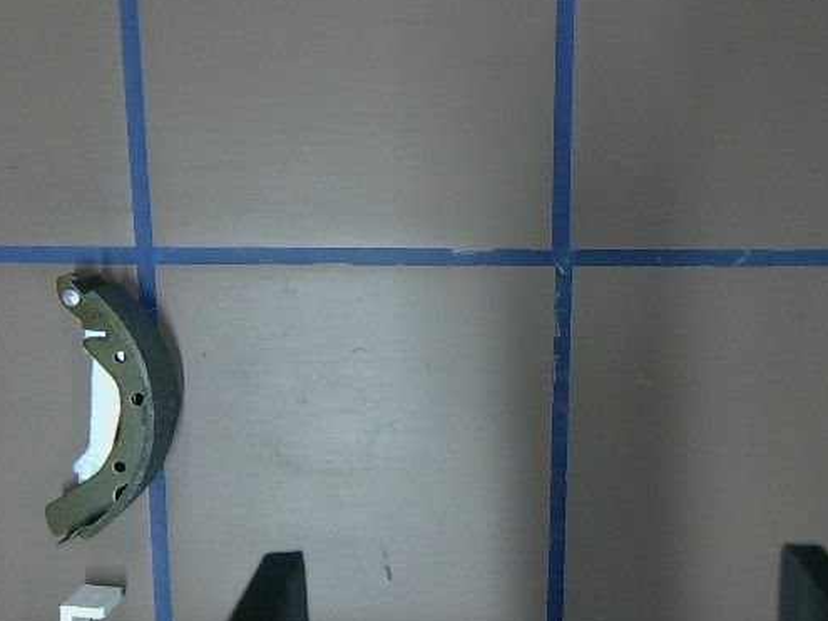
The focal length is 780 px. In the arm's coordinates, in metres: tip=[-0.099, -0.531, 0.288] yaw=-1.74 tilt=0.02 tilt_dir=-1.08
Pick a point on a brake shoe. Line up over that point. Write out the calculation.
Brake shoe: pixel (122, 415)
Spot straight below the gripper: (494, 334)
Offset right in the image: about -0.212 m
Offset up in the image: about -0.040 m
Image right, in the arm's axes = (cos(yaw), sin(yaw)) = (cos(-1.74), sin(-1.74)) = (-0.168, -0.986)
Image up, in the arm's axes = (-sin(yaw), cos(yaw)) = (0.986, -0.168)
Move = offset right * image right + offset up * image up = -0.212 * (-0.168, -0.986) + (-0.040) * (0.986, -0.168) = (-0.004, 0.216) m
New position = tip + move = (-0.099, -0.531) + (-0.004, 0.216) = (-0.103, -0.315) m
Distance to move = sqrt((-0.004)^2 + 0.216^2) = 0.216 m
Already lined up (within 0.02 m)? 0.216 >= 0.02, so no
